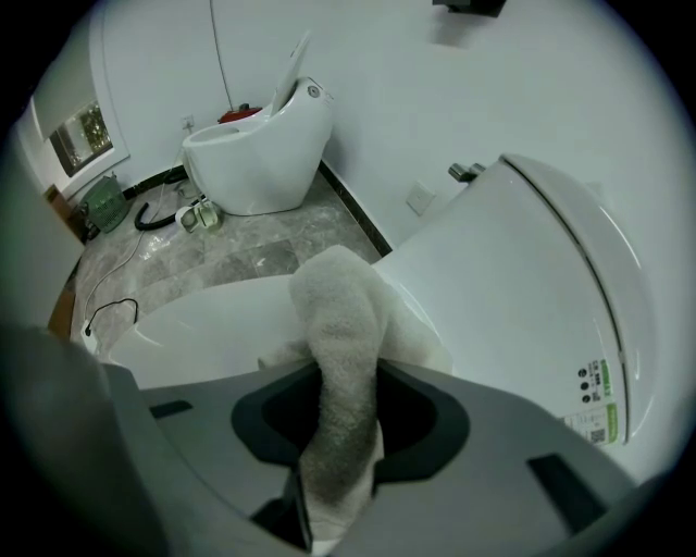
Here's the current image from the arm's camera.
In this picture, how far from the camera is the white fluffy cloth at (339,338)? Looks like 0.091 m.
Depth of the lid at (201,326) from the viewer? I'd estimate 0.116 m.
Out of pixel (444,268) and pixel (225,249), which is closer in? Pixel (444,268) is the nearer one.
What's the depth to pixel (261,262)? Looks like 0.647 m.
How far would I have to move to get from the lid at (201,326) to the white fluffy cloth at (339,338) in a straight line? It's about 0.133 m.
Does the gap between the lens and pixel (360,134) exceed 0.5 m? Yes
Can you tell me which is farther away, pixel (368,421) or pixel (309,135)? The farther one is pixel (309,135).
